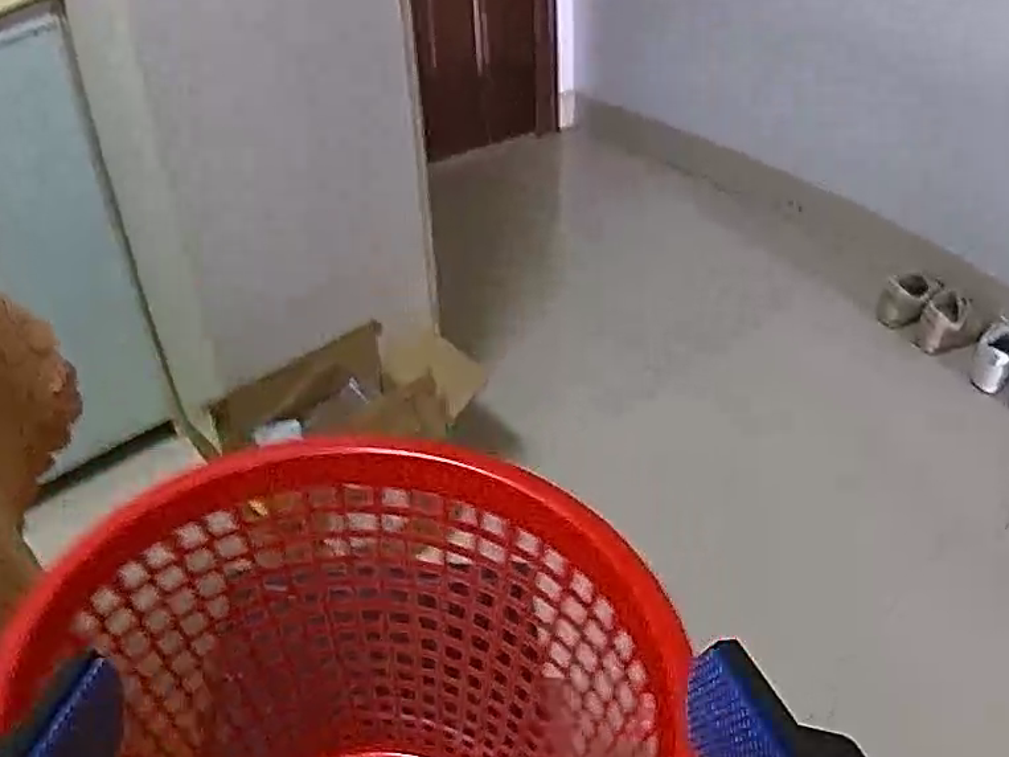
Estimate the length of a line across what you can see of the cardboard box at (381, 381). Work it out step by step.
Actual size ≈ 30.9 cm
Endpoints: (233, 391), (484, 375)
Size in pixels = √((484 - 233)² + (391 - 375)²) = 252 px
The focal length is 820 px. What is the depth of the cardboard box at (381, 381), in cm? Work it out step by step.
Depth = focal length · actual size / size in pixels = 820 · 30.9 / 252 = 100.5 cm
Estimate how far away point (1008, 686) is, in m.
0.805
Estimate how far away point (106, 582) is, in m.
0.255
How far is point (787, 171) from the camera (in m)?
1.683
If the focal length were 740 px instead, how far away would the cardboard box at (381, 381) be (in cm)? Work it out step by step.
Depth = focal length · actual size / size in pixels = 740 · 30.9 / 252 = 90.7 cm
